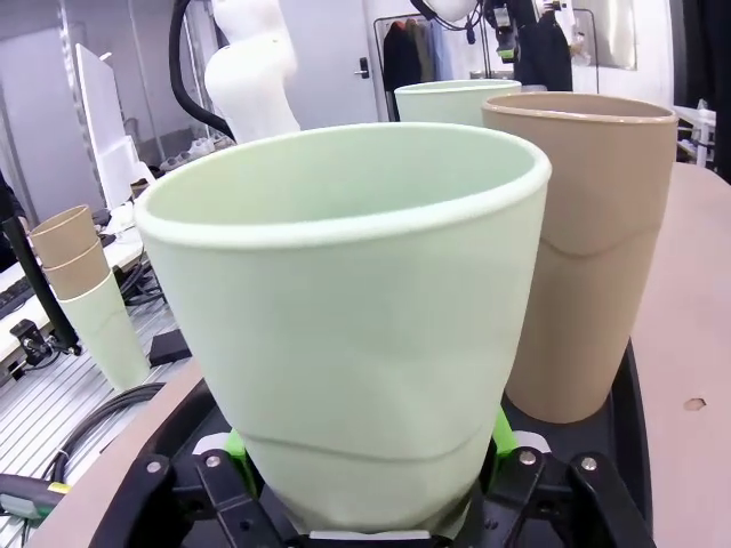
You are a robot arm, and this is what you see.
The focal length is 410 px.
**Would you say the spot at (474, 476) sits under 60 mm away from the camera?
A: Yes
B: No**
B

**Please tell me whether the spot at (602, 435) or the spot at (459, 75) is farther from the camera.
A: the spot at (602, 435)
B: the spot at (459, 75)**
B

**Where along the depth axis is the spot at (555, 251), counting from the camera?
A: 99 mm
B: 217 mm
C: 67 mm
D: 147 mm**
D

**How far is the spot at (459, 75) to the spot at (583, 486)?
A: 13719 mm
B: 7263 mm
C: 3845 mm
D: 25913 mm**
C

